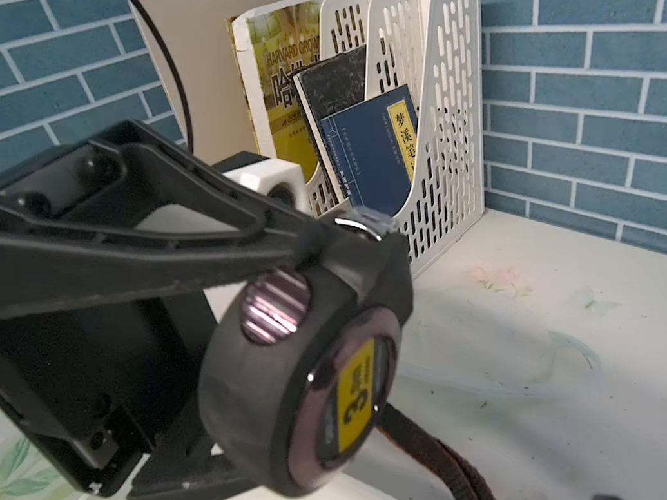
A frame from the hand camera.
delta depth the spot at pixel (1, 45) vs the spot at pixel (94, 171)?
[A] 0.436 metres
[B] 0.180 metres
[C] 0.280 metres
[D] 0.679 metres
A

delta depth the spot at pixel (416, 67) vs the spot at pixel (8, 199)?
[A] 0.872 metres
[B] 0.194 metres
[C] 0.092 metres
[D] 0.412 metres
D

delta depth the spot at pixel (392, 98) vs the spot at pixel (307, 341)?
[A] 0.101 metres
[B] 0.255 metres
[C] 0.161 metres
[D] 0.404 metres
D

need distance the spot at pixel (8, 199) to the spot at pixel (392, 98)
[A] 0.912 metres
[B] 0.439 metres
[C] 3.944 metres
[D] 1.897 metres
B

What distance is the spot at pixel (403, 160) from the camera at?
[A] 0.327 metres
[B] 0.802 metres
[C] 0.208 metres
[D] 0.512 metres
D

What is the Euclidean distance between the spot at pixel (416, 67) and the spot at pixel (307, 341)?
[A] 0.500 metres
[B] 1.532 metres
[C] 2.681 metres
[D] 0.876 metres
A

